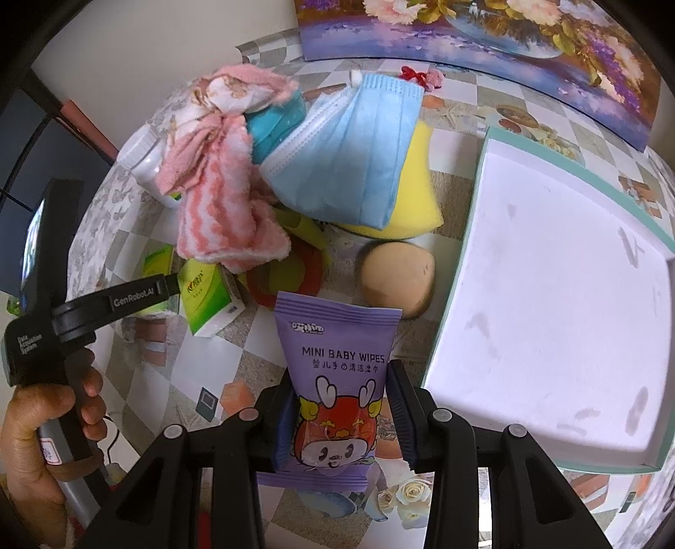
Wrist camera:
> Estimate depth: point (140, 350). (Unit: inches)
8.1 in
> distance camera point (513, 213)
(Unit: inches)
6.4 in
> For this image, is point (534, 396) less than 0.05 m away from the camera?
no
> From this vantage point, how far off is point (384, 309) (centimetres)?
10.9 cm
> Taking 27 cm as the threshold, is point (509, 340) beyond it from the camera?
no
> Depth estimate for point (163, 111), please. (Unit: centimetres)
39.9 cm
